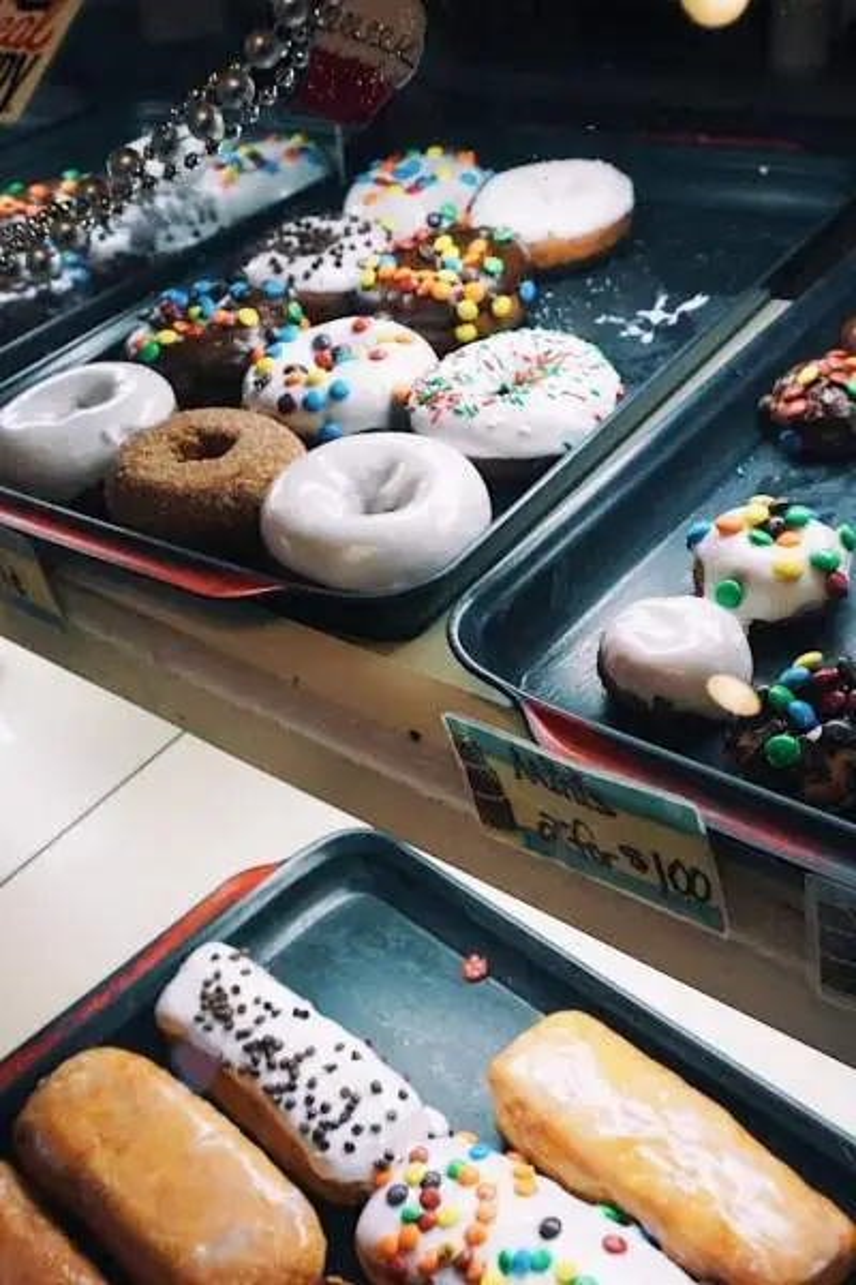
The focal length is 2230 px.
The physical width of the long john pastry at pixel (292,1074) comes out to 60mm.
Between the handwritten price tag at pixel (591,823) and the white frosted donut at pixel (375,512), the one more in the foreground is the handwritten price tag.
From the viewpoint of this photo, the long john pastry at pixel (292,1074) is 962mm away.
